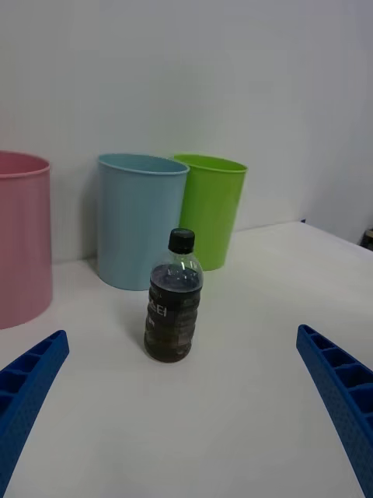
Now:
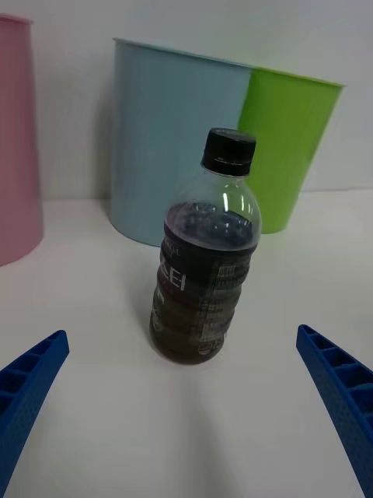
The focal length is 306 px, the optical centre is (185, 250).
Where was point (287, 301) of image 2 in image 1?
[228, 315]
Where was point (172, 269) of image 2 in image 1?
[158, 305]
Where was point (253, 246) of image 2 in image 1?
[200, 287]
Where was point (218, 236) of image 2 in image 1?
[181, 284]
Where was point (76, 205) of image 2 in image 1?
[69, 265]
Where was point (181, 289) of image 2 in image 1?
[164, 316]
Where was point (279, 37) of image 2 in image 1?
[202, 135]
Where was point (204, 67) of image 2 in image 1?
[159, 179]
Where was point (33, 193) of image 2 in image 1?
[50, 265]
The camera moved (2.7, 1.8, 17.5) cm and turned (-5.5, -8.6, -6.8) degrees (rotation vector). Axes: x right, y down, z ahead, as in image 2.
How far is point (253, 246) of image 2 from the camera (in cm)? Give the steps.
In image 1: (200, 287)
Lens distortion: small
With the camera's turn undone = (200, 287) rotated by (5.5, 8.6, 6.8) degrees = (244, 262)
Disparity in y = 262 - 246 = 16 px
Pixels from centre = 262 - 250 = 12 px
Depth = (focal length × move down - pixels from centre × move ahead) / disparity = (306 × 1.8 - 12 × 17.5) / 16 = (550.8 - 210) / 16 = 340.8 / 16 = 21.3 cm
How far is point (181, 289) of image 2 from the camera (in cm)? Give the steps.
In image 1: (164, 316)
Lens distortion: small
With the camera's turn undone = (164, 316) rotated by (5.5, 8.6, 6.8) degrees = (204, 286)
Disparity in x = 204 - 181 = 23 px
Pixels from centre = 204 - 185 = 19 px
Depth = (focal length × move right - pixels from centre × move ahead) / disparity = (306 × 2.7 - 19 × 17.5) / 23 = (826.2 - 332.5) / 23 = 493.7 / 23 = 21.5 cm
